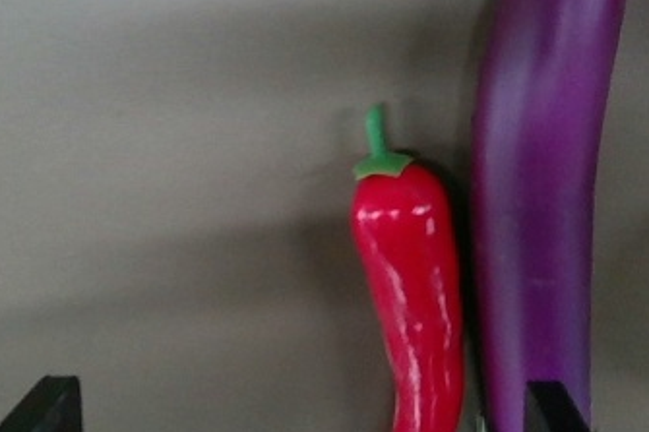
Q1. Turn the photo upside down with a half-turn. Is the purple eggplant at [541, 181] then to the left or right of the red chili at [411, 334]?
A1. left

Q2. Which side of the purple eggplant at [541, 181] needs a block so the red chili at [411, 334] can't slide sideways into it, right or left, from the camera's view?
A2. left

